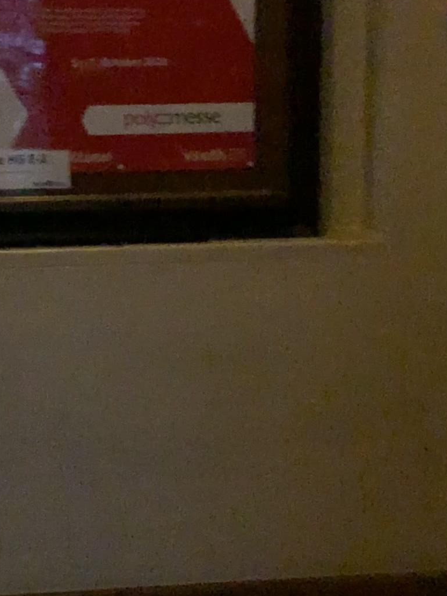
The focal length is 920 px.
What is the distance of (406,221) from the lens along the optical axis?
1943 millimetres

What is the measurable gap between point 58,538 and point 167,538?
0.77ft

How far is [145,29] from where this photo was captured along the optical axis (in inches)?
74.4

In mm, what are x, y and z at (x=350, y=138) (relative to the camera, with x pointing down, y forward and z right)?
(-353, 2037, 281)

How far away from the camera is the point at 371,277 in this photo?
196 centimetres

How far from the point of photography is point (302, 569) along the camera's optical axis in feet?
6.89

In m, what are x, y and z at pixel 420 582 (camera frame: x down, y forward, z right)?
(0.63, 2.14, 0.43)

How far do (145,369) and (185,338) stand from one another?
104 millimetres

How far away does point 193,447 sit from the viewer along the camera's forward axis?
2002mm

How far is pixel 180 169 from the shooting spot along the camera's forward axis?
76.6 inches

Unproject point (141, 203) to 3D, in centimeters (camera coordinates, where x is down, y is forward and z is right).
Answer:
(-19, 188, -17)

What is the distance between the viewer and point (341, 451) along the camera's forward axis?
6.73ft

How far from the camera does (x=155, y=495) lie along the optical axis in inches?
79.5

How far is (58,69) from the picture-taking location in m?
1.88
